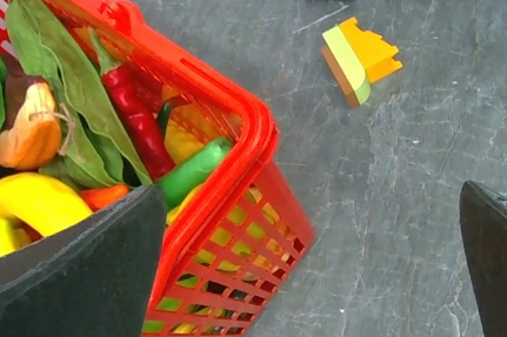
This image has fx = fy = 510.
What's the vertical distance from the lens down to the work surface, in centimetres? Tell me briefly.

The camera is 45.5 cm above the work surface.

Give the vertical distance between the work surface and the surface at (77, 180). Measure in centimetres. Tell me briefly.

The surface at (77, 180) is 15.7 cm above the work surface.

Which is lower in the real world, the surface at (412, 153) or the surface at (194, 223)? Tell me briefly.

The one that's lower is the surface at (412, 153).

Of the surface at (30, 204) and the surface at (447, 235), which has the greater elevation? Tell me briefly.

The one that's higher is the surface at (30, 204).

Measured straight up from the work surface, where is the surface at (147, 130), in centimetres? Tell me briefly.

The surface at (147, 130) is 14.3 cm above the work surface.

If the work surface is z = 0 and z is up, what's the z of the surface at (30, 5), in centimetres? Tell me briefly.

Relative to the work surface, the height of the surface at (30, 5) is 18.4 cm.

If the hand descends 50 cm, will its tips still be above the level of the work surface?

No

